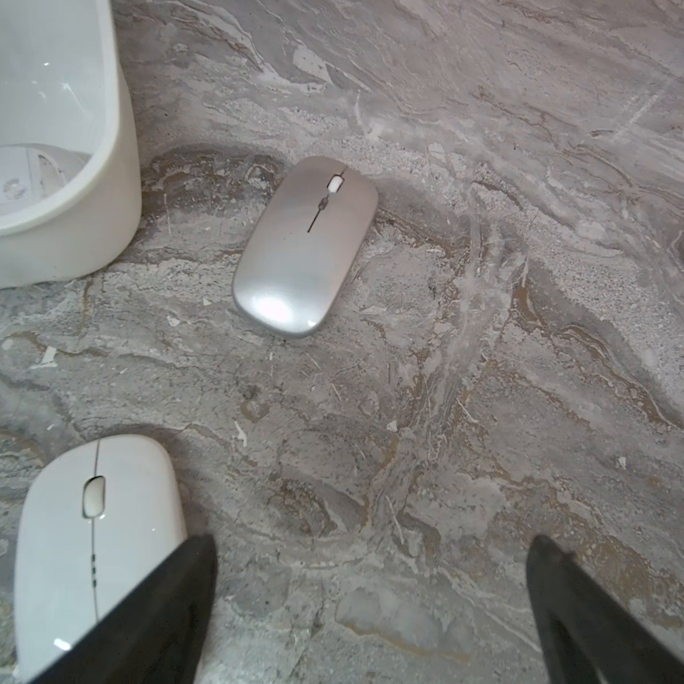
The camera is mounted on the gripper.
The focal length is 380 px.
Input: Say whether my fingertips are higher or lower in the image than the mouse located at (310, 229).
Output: Lower.
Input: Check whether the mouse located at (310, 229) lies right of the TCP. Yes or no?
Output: No.
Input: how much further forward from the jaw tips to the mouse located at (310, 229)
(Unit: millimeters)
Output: 154 mm.
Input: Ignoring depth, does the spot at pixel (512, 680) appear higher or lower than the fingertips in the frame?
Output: Lower.
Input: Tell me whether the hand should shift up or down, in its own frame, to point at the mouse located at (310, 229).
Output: Up.
